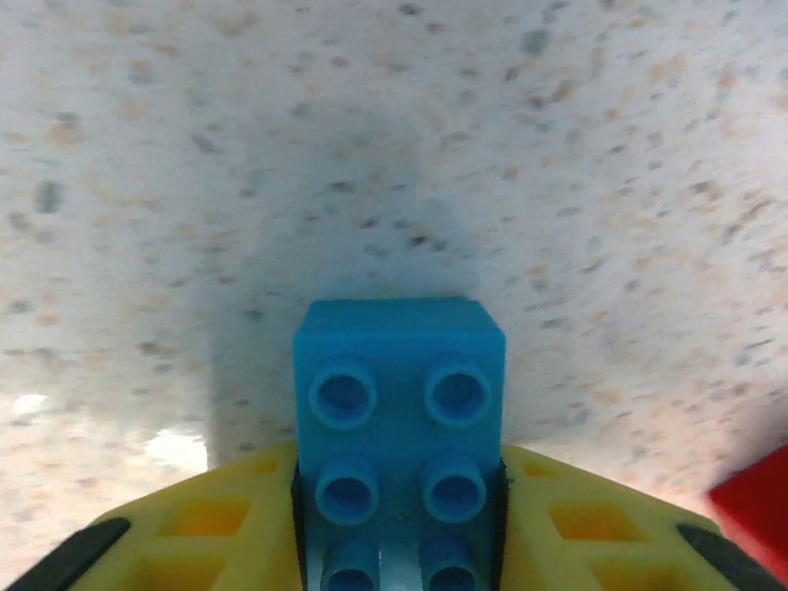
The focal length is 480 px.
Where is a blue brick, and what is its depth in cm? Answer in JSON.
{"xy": [400, 376], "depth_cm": 7.2}
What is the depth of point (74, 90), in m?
0.075
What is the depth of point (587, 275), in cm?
9.3
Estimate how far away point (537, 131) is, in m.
0.085
